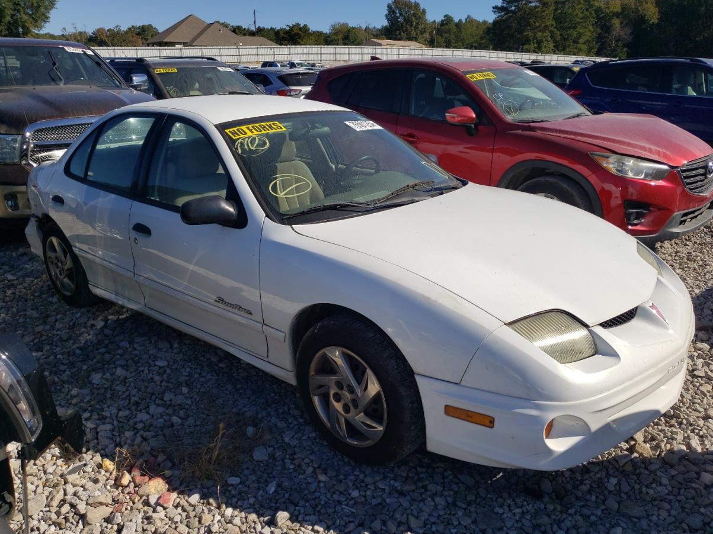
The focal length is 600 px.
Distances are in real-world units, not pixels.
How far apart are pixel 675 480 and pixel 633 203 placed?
8.87 feet

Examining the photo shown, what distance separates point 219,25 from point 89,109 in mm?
75481

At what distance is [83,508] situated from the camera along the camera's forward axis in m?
2.64

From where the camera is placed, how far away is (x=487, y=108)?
5.68 m

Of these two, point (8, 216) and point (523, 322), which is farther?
point (8, 216)

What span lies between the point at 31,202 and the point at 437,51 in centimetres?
3548

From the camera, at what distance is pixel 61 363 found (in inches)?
152

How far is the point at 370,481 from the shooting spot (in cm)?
276

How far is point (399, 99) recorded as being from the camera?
20.7 ft

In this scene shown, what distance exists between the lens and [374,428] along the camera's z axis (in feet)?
8.82

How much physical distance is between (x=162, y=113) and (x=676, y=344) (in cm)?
308

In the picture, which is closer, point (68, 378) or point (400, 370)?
point (400, 370)

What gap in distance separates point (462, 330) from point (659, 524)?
46.3 inches

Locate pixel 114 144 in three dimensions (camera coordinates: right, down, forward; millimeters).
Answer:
(-1639, -828, 4061)

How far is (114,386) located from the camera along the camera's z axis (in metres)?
3.60

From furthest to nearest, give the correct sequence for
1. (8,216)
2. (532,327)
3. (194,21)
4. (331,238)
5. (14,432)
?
(194,21), (8,216), (331,238), (532,327), (14,432)

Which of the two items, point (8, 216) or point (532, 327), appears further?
point (8, 216)

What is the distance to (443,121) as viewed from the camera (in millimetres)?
5909

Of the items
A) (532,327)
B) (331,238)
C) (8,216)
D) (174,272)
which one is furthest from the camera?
(8,216)

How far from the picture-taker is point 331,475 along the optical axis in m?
2.81

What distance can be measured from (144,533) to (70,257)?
8.29 ft

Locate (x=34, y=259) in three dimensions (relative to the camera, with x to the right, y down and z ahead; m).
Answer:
(-3.05, -0.07, 5.69)

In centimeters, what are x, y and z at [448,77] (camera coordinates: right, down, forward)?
(91, -188, 597)
